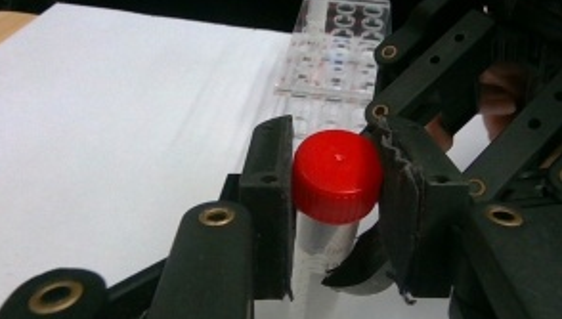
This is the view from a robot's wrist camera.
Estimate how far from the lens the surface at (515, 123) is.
109 mm
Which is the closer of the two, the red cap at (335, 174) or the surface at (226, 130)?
the red cap at (335, 174)
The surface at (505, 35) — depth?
130 mm
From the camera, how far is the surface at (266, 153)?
87 mm
